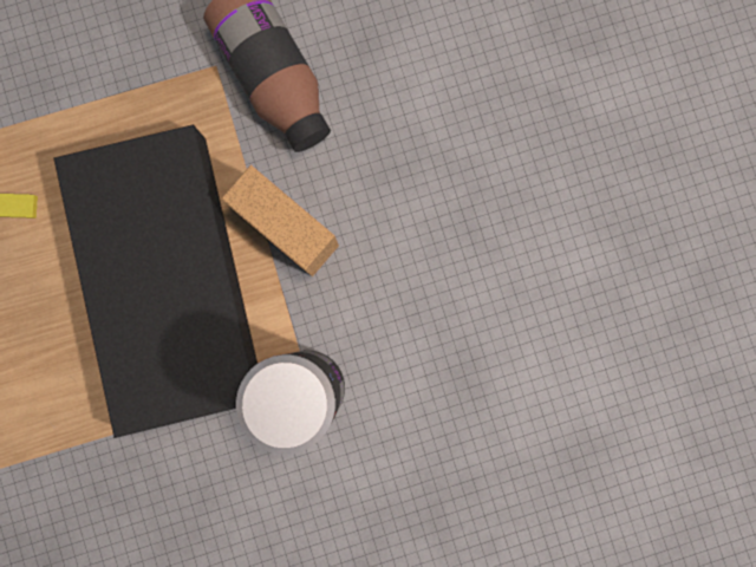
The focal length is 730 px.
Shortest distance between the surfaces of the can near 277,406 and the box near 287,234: 2.1 in
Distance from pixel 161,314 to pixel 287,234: 4.0 in
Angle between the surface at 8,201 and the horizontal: 0°
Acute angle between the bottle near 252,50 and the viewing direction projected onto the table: 31°
